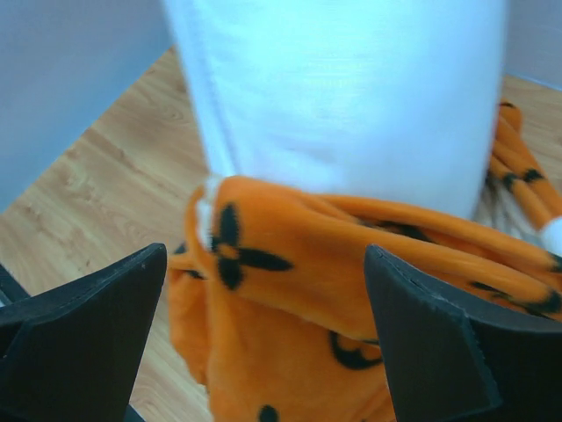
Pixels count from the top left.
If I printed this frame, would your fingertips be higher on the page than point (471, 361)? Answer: Yes.
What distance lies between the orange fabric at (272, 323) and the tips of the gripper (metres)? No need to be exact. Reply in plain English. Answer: Distance from the claw tips to the orange fabric at (272, 323) is estimated at 0.07 metres.
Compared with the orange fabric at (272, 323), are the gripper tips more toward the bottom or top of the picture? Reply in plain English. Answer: The gripper tips are closer to the top edge than the orange fabric at (272, 323).
